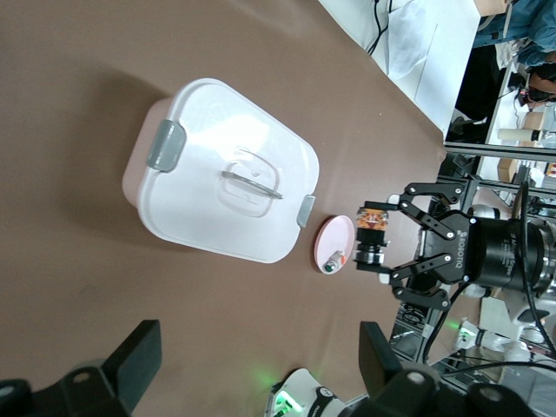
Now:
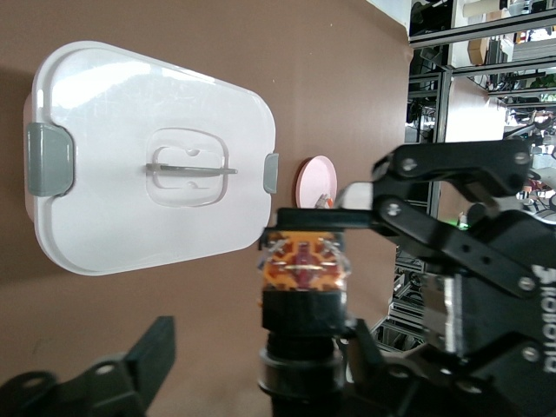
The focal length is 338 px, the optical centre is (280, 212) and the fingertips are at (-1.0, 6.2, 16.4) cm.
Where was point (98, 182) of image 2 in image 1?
[189, 172]
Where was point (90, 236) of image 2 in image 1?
[171, 208]
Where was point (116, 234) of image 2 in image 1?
[187, 214]
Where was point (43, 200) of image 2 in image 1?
[153, 172]
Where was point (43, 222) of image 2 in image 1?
[147, 187]
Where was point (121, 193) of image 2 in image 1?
[200, 185]
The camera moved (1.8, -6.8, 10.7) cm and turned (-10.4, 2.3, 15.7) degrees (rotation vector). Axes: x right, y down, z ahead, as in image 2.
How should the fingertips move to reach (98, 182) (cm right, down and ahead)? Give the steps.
In image 1: (189, 172)
Lens distortion: small
Corrected for the turn = (189, 172) rotated by (10.4, -2.3, -15.7) degrees = (155, 137)
Shift in x = 155 - 98 = 57 px
Pixels from centre = 155 - 280 = -125 px
Depth = (focal length × move right - pixels from centre × move ahead) / shift = (338 × 1.8 - (-125) × 10.7) / 57 = (608.4 - (-1337.5)) / 57 = 1945.9 / 57 = 34.1 cm
Right of the camera ≈ -18.5 cm
Down from the camera ≈ -3.0 cm
From the fingertips = (right, down, depth) - fingertips = (-18.5, -3.0, 34.1) - (-1.0, 6.2, 16.4) = (-17.5, -9.2, 17.7) cm
Would closing now pinch that exact spot? no
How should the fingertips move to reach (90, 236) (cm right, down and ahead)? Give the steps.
In image 1: (171, 208)
Lens distortion: small
Corrected for the turn = (171, 208) rotated by (10.4, -2.3, -15.7) degrees = (149, 179)
Shift in x = 149 - 90 = 59 px
Pixels from centre = 149 - 280 = -131 px
Depth = (focal length × move right - pixels from centre × move ahead) / shift = (338 × 1.8 - (-131) × 10.7) / 59 = (608.4 - (-1401.7)) / 59 = 2010.1 / 59 = 34.1 cm
Right of the camera ≈ -19.4 cm
Down from the camera ≈ 2.5 cm
From the fingertips = (right, down, depth) - fingertips = (-19.4, 2.5, 34.1) - (-1.0, 6.2, 16.4) = (-18.4, -3.7, 17.7) cm
Would closing now pinch that exact spot? no
